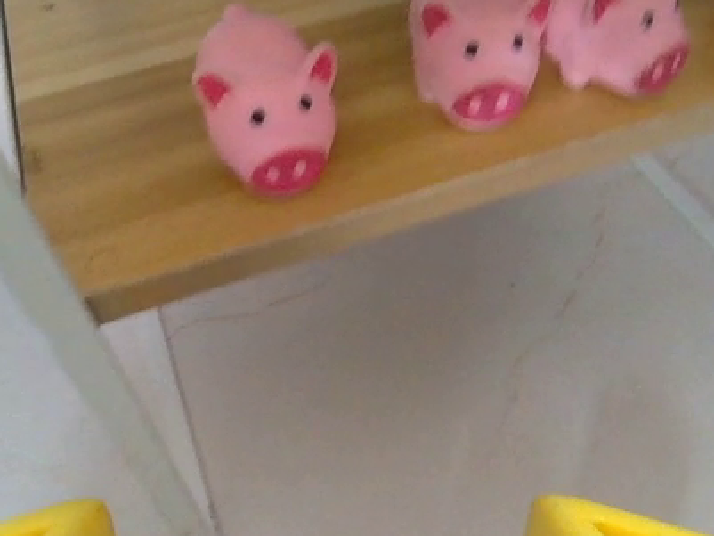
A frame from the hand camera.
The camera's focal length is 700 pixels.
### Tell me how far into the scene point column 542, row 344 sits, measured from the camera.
0.328 m

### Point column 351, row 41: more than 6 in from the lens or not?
yes

